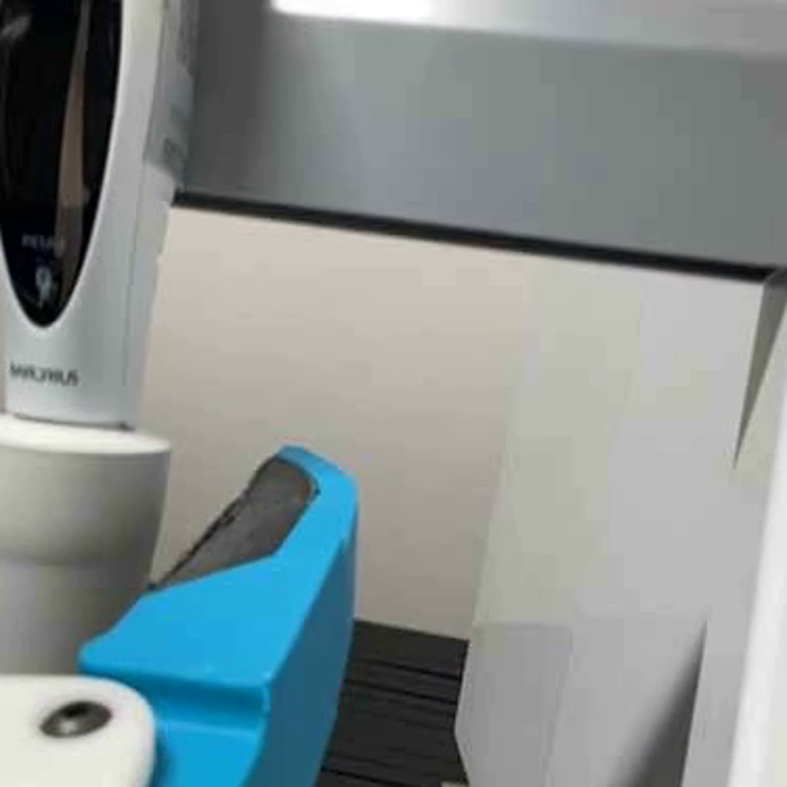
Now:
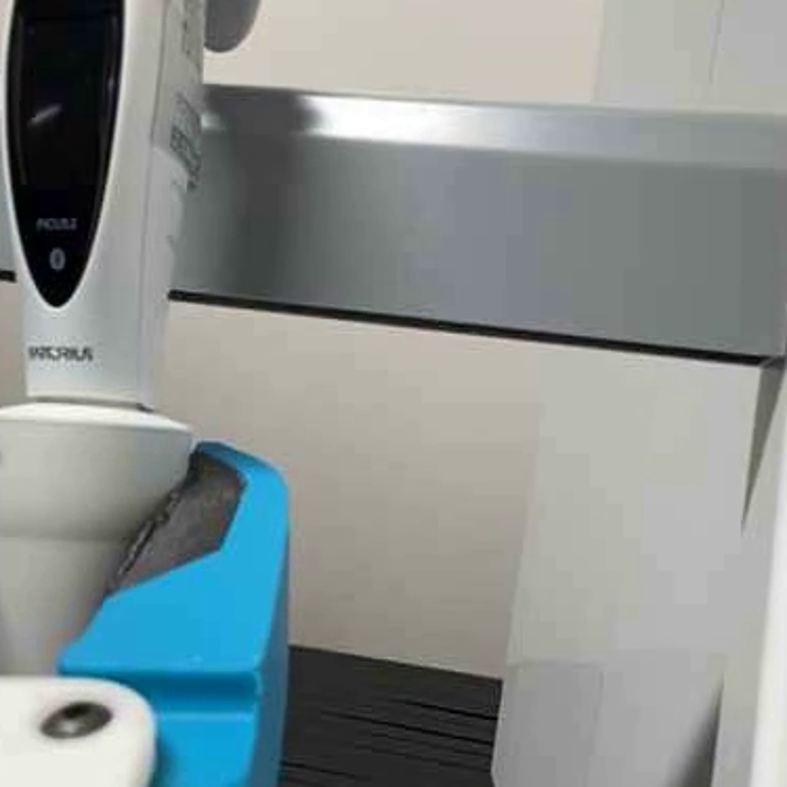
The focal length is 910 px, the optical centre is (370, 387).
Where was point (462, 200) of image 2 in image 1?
[446, 84]
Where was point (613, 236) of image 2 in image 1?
[612, 128]
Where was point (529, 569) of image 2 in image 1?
[502, 526]
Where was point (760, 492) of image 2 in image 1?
[759, 416]
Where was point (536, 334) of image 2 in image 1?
[522, 238]
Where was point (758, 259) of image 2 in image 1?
[770, 157]
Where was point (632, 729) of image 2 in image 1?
[602, 684]
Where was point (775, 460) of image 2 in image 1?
[778, 380]
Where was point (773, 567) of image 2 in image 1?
[771, 495]
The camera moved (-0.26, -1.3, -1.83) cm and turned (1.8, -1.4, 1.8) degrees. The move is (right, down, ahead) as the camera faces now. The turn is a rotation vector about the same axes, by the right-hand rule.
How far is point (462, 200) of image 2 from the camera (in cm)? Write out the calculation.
Match in image 1: (446, 84)
Lens distortion: small
Corrected for the turn = (446, 84) rotated by (-1.8, 1.4, -1.8) degrees = (459, 112)
Shift in y = 112 - 200 = -88 px
Pixels from centre = 112 - 387 = -275 px
Depth = (focal length * move down - pixels from centre * move ahead) / shift = (910 * (-1.3) - (-275) * (-1.83)) / (-88) = (-1183 - 503.25) / (-88) = -1686.25 / (-88) = 19.2 cm
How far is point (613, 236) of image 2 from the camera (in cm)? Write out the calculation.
Match in image 1: (612, 128)
Lens distortion: small
Corrected for the turn = (612, 128) rotated by (-1.8, 1.4, -1.8) degrees = (626, 149)
Shift in y = 149 - 236 = -87 px
Pixels from centre = 149 - 387 = -238 px
Depth = (focal length * move down - pixels from centre * move ahead) / shift = (910 * (-1.3) - (-238) * (-1.83)) / (-87) = (-1183 - 435.54) / (-87) = -1618.54 / (-87) = 18.6 cm
